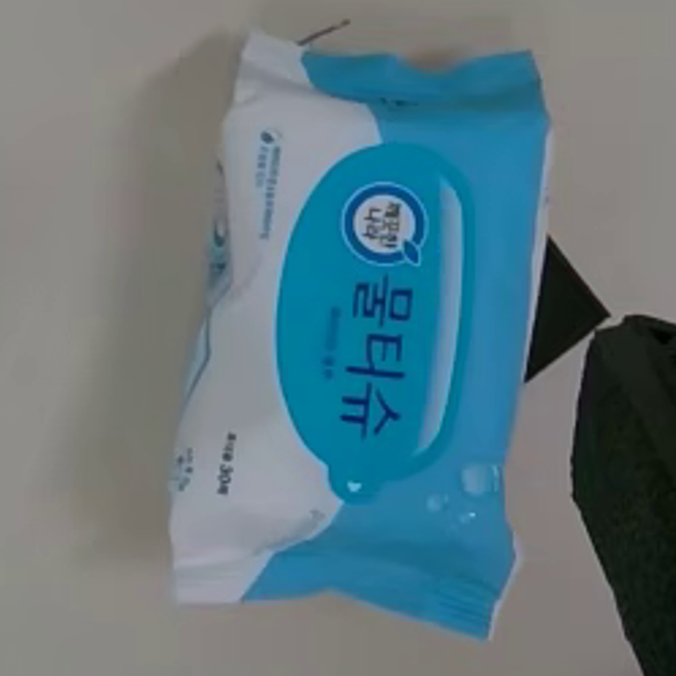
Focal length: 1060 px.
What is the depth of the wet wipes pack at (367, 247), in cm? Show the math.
Actual size ~ 13.7 cm
Edge pixels: (336, 590), (385, 55)
Size in the image = sqrt((385 - 336)**2 + (590 - 55)**2) = 537 px
Depth = focal length * actual size / size in the image = 1060 * 13.7 / 537 = 27.0 cm
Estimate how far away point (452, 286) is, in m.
0.244
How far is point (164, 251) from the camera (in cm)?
29.5
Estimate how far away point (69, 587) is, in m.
0.286
